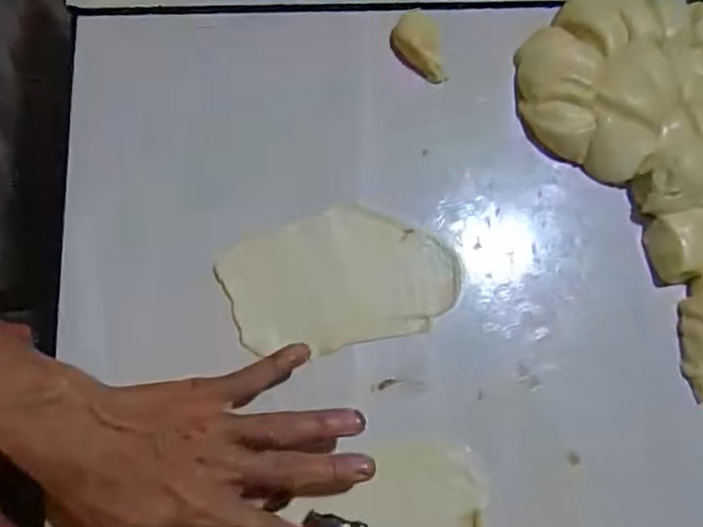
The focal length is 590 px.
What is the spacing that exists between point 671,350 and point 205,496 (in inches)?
13.01

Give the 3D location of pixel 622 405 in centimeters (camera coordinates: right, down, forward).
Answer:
(19.9, 10.4, 44.2)

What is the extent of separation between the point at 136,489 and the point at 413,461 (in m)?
0.16

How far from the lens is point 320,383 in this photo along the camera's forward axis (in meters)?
0.37

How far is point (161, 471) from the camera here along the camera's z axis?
1.007 feet

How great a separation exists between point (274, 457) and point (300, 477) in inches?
0.71

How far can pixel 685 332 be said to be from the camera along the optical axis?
390 millimetres

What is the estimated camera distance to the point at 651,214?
0.41 metres

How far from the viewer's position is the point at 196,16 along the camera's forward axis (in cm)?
41.6

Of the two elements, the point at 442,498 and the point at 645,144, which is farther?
the point at 645,144

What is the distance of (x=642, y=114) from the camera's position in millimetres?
418

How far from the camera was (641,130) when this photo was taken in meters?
0.41

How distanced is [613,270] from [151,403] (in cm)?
32.6

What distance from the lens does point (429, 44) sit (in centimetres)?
41.1

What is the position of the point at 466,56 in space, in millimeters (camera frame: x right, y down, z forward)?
(85, -153, 430)

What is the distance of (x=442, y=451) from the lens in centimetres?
36.4

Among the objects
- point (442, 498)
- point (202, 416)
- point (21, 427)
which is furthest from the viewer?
point (442, 498)

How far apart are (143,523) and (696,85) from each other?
1.518 ft

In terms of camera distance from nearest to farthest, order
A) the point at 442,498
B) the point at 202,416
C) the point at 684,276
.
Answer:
1. the point at 202,416
2. the point at 442,498
3. the point at 684,276

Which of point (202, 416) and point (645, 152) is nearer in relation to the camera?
point (202, 416)

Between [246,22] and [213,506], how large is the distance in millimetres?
322

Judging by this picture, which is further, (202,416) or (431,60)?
(431,60)

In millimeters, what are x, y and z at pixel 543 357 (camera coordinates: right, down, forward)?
(149, 73, 466)
